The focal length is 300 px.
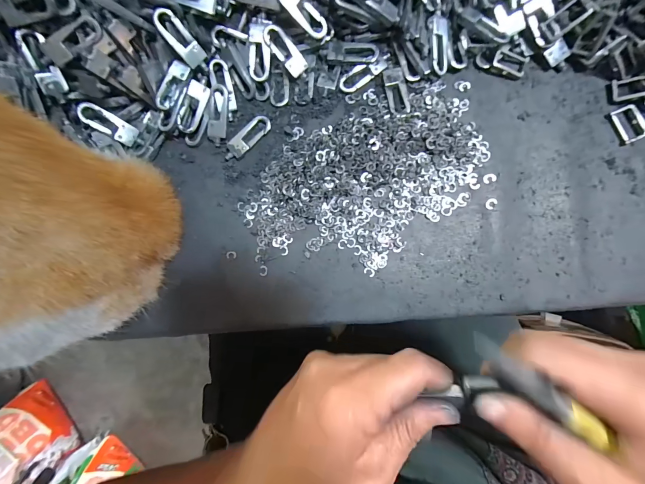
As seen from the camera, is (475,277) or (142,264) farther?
(475,277)

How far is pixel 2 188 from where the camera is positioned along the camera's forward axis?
0.122 metres

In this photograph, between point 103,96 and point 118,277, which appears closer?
point 118,277

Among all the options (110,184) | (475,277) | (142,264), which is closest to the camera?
(110,184)

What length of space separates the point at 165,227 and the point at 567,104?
1.001 feet

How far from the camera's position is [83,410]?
3.540 ft

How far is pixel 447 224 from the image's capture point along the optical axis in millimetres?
222

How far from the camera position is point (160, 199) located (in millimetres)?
206

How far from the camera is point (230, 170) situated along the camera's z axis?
0.236 m

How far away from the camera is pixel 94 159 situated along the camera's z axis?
0.178 m

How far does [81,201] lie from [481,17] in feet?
0.916

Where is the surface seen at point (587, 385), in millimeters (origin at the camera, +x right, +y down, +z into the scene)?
(107, 58, 119)

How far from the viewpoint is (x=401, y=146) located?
0.220 meters

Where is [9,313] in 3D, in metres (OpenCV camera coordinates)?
(-0.150, 0.034, 0.142)

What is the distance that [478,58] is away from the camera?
22.4 cm

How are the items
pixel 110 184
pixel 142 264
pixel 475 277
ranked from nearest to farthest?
1. pixel 110 184
2. pixel 142 264
3. pixel 475 277

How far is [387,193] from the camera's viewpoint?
226 mm

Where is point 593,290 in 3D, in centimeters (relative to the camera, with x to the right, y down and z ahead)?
(19.3, 3.4, 21.1)

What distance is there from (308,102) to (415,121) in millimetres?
84

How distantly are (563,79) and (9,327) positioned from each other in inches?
14.81

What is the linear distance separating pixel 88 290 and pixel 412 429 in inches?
7.46

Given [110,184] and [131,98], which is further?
[131,98]

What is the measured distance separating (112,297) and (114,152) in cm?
11.8
